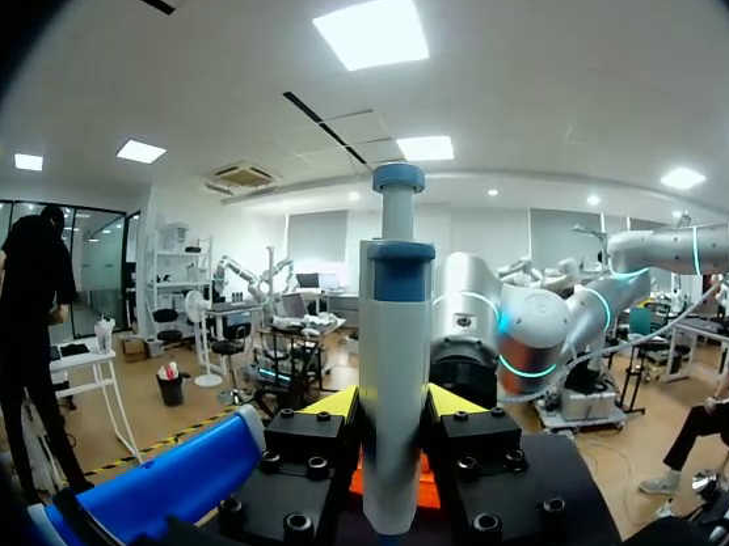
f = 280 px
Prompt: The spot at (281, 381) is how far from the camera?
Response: 231.1 cm from the camera.

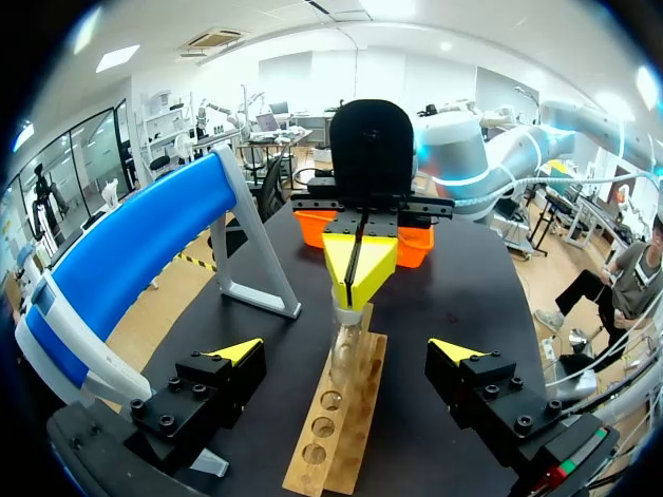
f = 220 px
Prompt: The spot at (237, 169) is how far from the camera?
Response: 23.6 cm from the camera.

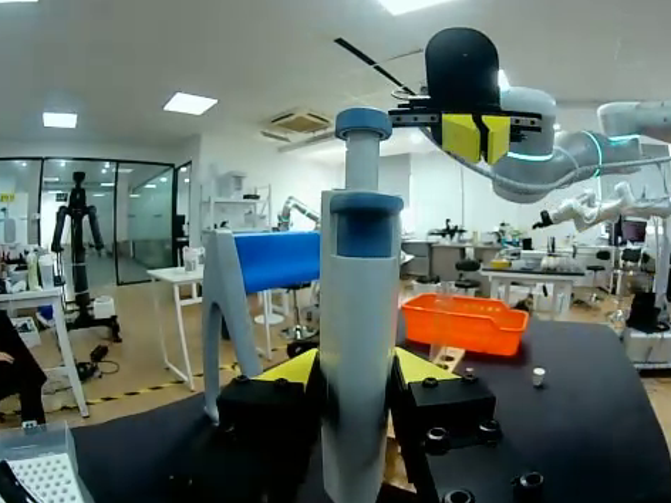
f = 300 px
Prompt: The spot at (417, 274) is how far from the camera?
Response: 551.0 cm from the camera.

